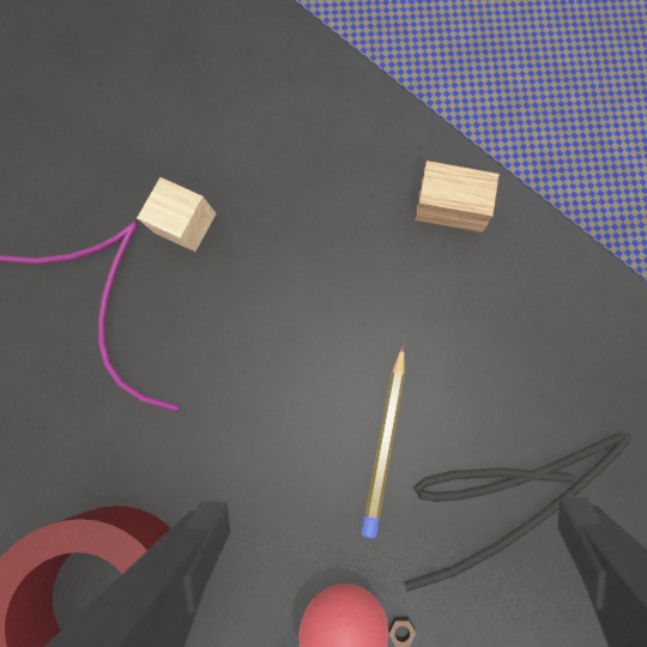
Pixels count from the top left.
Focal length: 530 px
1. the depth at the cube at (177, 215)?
37.3 cm.
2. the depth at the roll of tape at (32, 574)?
32.7 cm.
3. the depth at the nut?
35.9 cm.
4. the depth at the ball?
31.8 cm.
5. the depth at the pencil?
37.6 cm.
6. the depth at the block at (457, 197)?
38.1 cm.
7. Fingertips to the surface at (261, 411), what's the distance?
30.2 cm.
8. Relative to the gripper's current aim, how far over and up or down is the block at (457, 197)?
Right 4.8 cm / up 5.2 cm.
